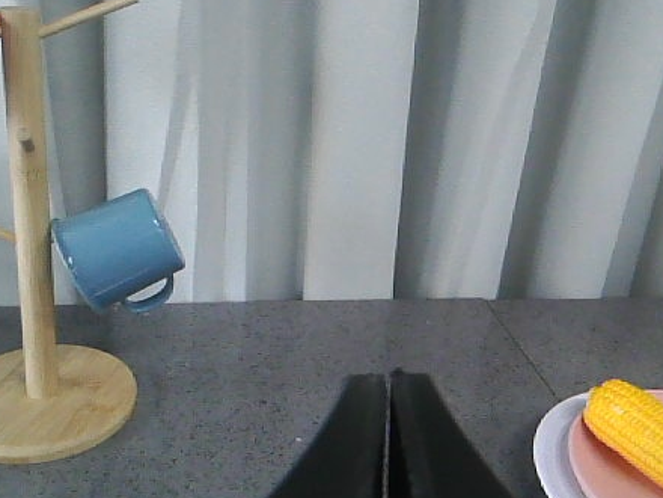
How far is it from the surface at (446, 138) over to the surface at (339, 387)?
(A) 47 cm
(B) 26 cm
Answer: (B) 26 cm
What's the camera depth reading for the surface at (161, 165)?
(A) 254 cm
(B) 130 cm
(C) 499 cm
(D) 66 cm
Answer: (D) 66 cm
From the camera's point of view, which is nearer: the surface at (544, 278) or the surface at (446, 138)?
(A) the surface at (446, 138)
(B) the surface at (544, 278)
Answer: (A) the surface at (446, 138)
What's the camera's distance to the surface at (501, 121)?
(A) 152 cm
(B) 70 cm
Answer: (B) 70 cm
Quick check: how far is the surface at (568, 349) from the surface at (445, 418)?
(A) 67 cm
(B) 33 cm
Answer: (A) 67 cm
